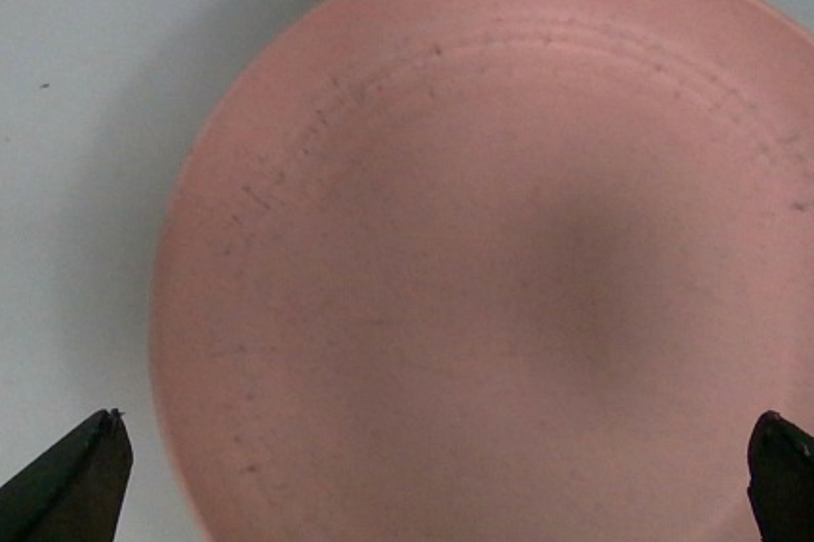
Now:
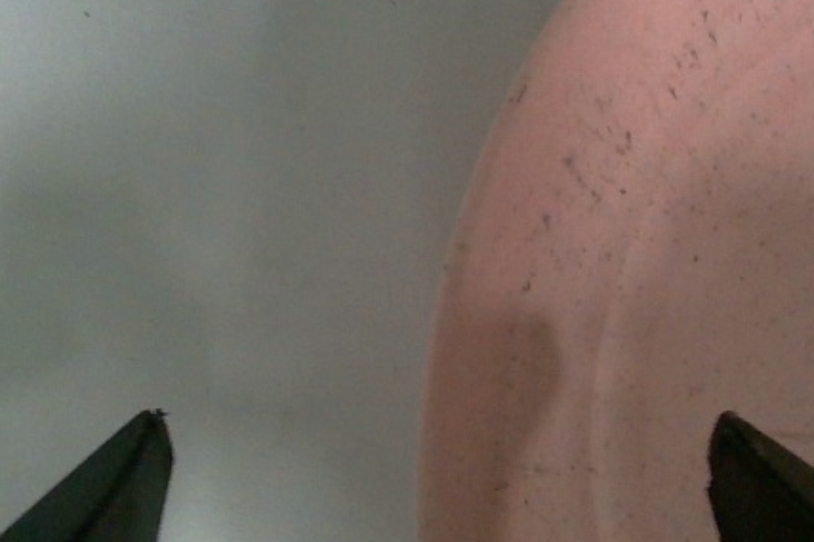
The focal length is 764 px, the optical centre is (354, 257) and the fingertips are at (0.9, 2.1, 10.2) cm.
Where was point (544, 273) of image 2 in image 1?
[234, 246]
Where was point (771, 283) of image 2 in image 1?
[365, 244]
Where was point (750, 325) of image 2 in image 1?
[356, 266]
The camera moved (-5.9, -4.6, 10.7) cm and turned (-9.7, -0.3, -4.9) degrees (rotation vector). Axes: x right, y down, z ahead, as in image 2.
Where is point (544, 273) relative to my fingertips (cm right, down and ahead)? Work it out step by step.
Match in image 1: (234, 246)
Lens distortion: small
With the camera's turn undone = (234, 246) rotated by (9.7, 0.3, 4.9) degrees = (243, 105)
Parallax in x = 243 - 544 = -301 px
Pixels from centre = 243 - 354 = -111 px
Depth = (focal length * move right - pixels from centre * move ahead) / parallax = (764 * (-5.9) - (-111) * 10.7) / (-301) = (-4507.6 - (-1187.7)) / (-301) = -3319.9 / (-301) = 11.0 cm
Right of the camera = (x - centre x) * depth / focal length = (544 - 354) * 11.0 / 764 = 2.7 cm
Down from the camera = (y - centre y) * depth / focal length = (273 - 257) * 11.0 / 764 = 0.2 cm
From the fingertips = (right, down, depth) - fingertips = (2.7, 0.2, 11.0) - (0.9, 2.1, 10.2) = (1.8, -1.9, 0.8) cm
Between the fingers? no
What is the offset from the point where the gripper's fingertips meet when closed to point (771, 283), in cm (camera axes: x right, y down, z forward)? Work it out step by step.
Match in image 1: (365, 244)
Lens distortion: small
With the camera's turn undone = (365, 244) rotated by (9.7, 0.3, 4.9) degrees = (376, 114)
Parallax in x = 376 - 771 = -395 px
Pixels from centre = 376 - 354 = 22 px
Depth = (focal length * move right - pixels from centre * move ahead) / parallax = (764 * (-5.9) - 22 * 10.7) / (-395) = (-4507.6 - 235.4) / (-395) = -4743 / (-395) = 12.0 cm
Right of the camera = (x - centre x) * depth / focal length = (771 - 354) * 12.0 / 764 = 6.5 cm
Down from the camera = (y - centre y) * depth / focal length = (283 - 257) * 12.0 / 764 = 0.4 cm
From the fingertips = (right, down, depth) - fingertips = (6.5, 0.4, 12.0) - (0.9, 2.1, 10.2) = (5.6, -1.7, 1.8) cm
Between the fingers? no
